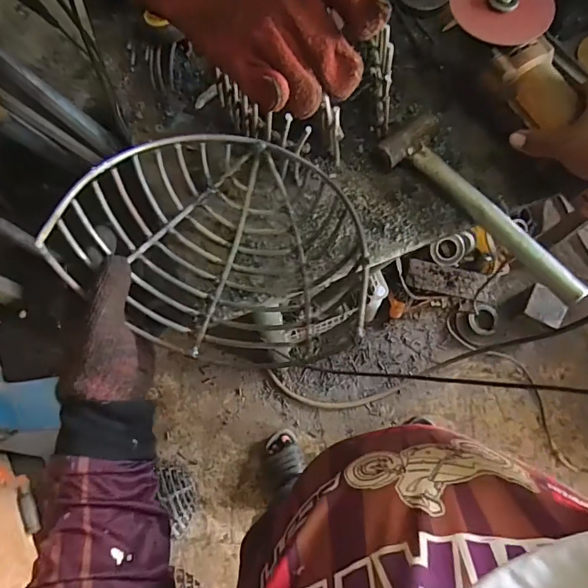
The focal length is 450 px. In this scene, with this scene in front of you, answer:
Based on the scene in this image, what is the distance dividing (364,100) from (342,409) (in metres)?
0.946

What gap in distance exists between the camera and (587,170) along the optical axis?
385 mm

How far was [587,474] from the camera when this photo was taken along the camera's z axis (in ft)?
4.030

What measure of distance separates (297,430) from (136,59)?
39.73 inches

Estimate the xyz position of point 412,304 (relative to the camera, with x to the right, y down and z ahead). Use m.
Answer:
(0.343, 0.029, 1.313)

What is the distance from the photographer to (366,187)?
48.4cm

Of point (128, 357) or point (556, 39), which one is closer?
point (128, 357)

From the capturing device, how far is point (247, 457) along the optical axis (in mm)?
1258

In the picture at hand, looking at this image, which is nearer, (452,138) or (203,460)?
(452,138)

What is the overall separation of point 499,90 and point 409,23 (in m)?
0.166

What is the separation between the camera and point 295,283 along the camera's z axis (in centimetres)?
44.5

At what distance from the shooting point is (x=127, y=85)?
523 millimetres

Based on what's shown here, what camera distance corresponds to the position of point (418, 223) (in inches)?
18.31

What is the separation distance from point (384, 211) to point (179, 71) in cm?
29.2

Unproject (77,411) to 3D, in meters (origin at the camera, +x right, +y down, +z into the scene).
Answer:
(-0.163, 0.089, 0.341)

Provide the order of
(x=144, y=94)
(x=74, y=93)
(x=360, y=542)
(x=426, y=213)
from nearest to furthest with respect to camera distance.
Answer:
(x=360, y=542) < (x=426, y=213) < (x=144, y=94) < (x=74, y=93)

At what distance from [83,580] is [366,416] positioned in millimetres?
1047

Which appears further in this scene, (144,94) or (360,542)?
(144,94)

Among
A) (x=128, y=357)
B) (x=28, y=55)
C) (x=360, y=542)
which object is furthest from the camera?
(x=28, y=55)

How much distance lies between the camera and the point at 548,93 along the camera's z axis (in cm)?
43.9

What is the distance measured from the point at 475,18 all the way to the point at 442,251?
79.1 cm

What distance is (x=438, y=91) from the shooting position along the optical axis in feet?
1.695

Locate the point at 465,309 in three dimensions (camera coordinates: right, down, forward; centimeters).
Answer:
(48.9, 4.3, 129.3)
